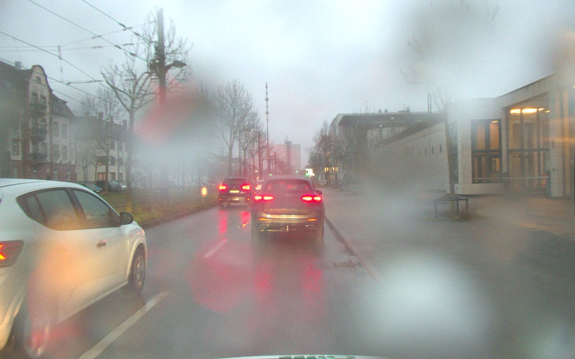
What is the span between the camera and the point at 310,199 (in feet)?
37.5

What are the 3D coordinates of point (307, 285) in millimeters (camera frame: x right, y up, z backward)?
(345, -2404, -11180)

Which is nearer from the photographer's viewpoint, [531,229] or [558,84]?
[531,229]

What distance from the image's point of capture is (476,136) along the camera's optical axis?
1339 inches

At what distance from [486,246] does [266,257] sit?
4.78m

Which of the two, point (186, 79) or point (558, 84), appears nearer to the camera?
point (186, 79)

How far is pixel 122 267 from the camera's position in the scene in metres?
5.66

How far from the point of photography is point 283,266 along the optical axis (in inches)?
445

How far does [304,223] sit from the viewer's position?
37.4 ft

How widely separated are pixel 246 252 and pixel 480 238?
538 cm

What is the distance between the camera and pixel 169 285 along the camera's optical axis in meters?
6.83

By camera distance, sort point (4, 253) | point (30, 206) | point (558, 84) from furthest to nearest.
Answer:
point (558, 84) → point (30, 206) → point (4, 253)

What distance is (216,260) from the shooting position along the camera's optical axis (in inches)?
364

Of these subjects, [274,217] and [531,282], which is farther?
[274,217]

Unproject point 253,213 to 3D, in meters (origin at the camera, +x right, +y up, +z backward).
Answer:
(-0.91, -0.83, -11.39)

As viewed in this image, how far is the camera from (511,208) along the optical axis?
18.2 metres

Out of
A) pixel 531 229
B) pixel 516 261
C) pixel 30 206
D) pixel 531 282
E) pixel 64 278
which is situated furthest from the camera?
pixel 531 229

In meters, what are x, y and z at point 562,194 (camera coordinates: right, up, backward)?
(12.53, -0.80, -22.41)

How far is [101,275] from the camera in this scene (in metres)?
5.13

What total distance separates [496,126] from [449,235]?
62.3 feet

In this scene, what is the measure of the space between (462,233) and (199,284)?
299 inches

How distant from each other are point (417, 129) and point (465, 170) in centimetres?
2240

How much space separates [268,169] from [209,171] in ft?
57.1
